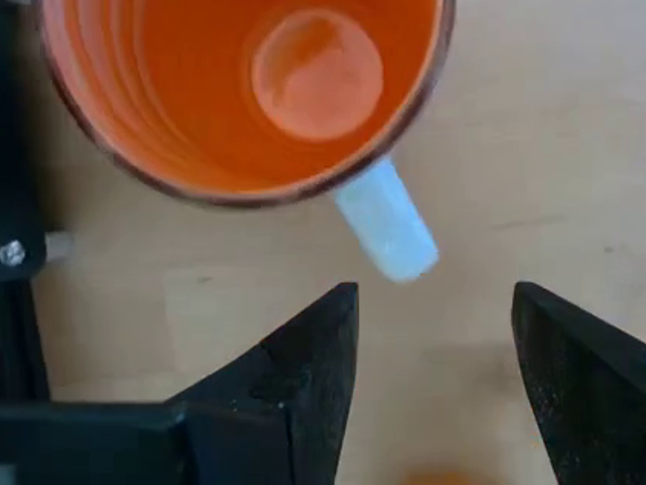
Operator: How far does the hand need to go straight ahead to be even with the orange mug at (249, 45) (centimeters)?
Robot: 9.1 cm
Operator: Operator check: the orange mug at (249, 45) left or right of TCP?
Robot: left
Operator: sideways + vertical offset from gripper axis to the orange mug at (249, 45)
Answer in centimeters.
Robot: left 6.0 cm; up 5.2 cm
